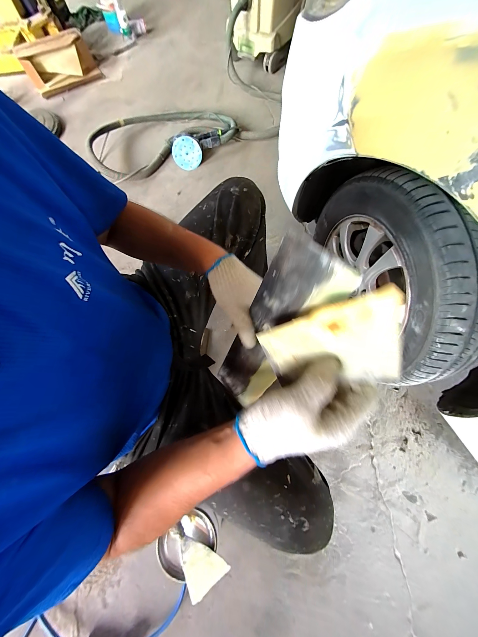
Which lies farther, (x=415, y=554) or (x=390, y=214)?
(x=415, y=554)

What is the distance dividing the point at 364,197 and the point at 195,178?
964 millimetres

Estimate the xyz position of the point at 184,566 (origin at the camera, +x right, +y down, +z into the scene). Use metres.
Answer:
(-0.133, 0.609, 0.530)

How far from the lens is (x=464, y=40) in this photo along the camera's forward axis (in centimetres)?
24.6

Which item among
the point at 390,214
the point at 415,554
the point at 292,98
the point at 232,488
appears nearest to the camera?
the point at 232,488

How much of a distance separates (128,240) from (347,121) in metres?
0.442

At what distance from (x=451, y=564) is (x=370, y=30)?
52.05 inches

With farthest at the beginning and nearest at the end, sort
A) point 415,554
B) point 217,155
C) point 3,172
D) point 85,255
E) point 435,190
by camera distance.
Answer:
1. point 217,155
2. point 415,554
3. point 435,190
4. point 85,255
5. point 3,172

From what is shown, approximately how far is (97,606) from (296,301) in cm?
109.1

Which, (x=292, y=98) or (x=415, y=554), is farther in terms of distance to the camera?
(x=415, y=554)

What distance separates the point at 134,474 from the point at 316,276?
32.9 centimetres

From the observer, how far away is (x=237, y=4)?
1.208 metres

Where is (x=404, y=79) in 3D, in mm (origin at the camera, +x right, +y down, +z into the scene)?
(233, -337, 304)

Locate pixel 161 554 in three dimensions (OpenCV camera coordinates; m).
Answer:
(-0.192, 0.586, 0.538)

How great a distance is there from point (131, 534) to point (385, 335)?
339mm

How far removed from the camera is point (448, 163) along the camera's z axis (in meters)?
0.287

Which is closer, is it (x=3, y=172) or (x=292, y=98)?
(x=3, y=172)

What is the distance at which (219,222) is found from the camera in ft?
1.493

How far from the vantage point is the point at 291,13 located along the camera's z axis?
1273 millimetres

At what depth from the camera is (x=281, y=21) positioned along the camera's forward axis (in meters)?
1.271

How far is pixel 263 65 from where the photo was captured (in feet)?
4.555

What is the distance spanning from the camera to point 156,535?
24.8cm

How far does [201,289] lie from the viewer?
480mm
